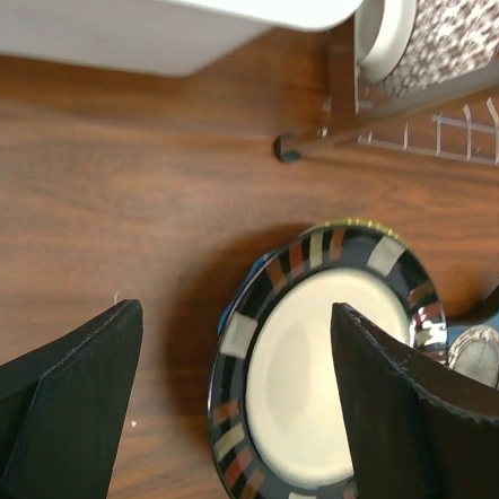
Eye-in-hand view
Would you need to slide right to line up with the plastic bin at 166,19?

Nope.

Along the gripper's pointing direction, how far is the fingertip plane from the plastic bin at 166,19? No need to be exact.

11 centimeters more.

